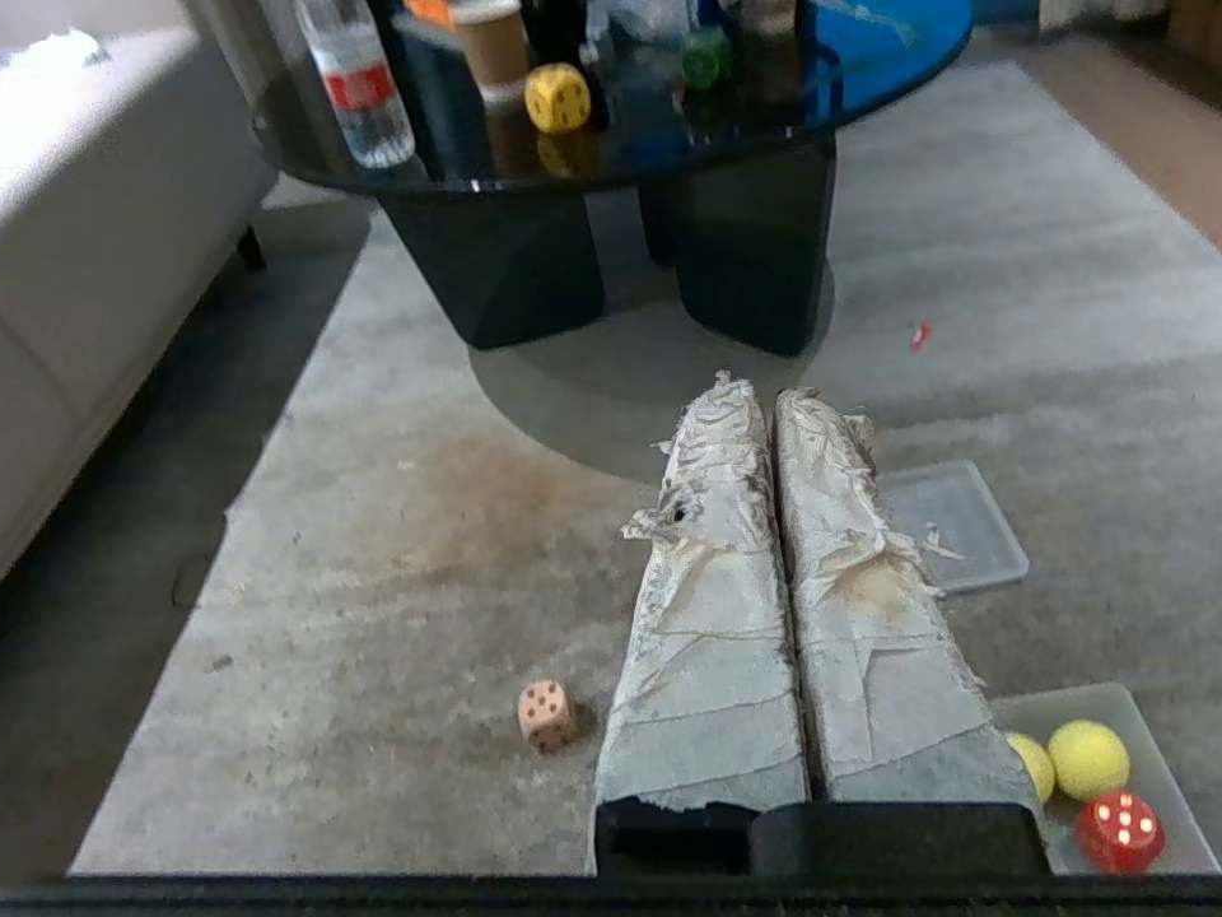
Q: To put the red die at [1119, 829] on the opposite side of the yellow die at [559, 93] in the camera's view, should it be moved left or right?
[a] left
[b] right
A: a
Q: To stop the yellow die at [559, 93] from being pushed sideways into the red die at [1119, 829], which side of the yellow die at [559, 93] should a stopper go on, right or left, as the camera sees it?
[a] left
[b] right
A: b
